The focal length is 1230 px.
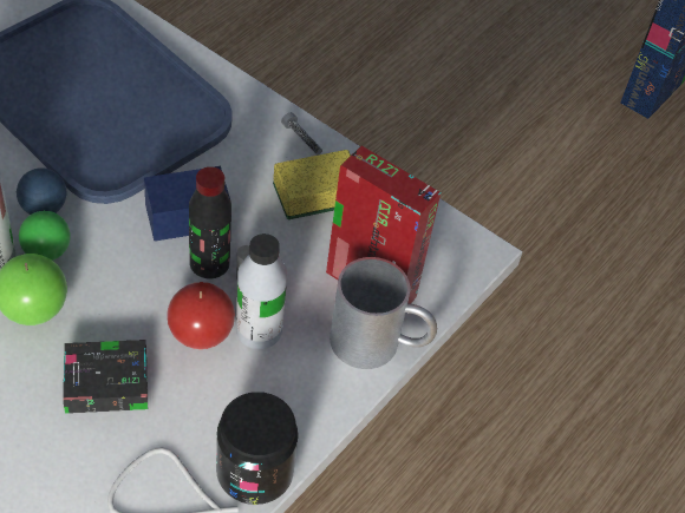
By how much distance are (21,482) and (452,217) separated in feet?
1.913

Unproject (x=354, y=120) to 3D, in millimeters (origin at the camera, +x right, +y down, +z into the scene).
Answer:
(25, -272, 2469)

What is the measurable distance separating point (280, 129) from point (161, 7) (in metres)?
1.198

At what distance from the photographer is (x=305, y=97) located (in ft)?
8.194

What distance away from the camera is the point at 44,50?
157.4cm

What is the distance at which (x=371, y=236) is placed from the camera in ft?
4.267

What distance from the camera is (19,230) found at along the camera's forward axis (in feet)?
4.427

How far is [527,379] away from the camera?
2132 mm

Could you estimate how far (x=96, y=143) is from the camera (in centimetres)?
148.5

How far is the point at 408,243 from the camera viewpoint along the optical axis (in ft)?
4.164

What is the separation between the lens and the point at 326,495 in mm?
1962

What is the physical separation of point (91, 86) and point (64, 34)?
10.3 cm

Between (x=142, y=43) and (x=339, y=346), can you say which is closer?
(x=339, y=346)

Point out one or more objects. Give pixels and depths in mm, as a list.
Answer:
- bolt (292, 123): 1520 mm
- bottle (261, 294): 1249 mm
- box (105, 376): 1260 mm

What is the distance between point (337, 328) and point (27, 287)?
32.6 cm

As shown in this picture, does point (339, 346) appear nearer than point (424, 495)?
Yes

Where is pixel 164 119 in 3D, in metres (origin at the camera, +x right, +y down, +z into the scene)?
(-0.220, -0.170, 1.518)
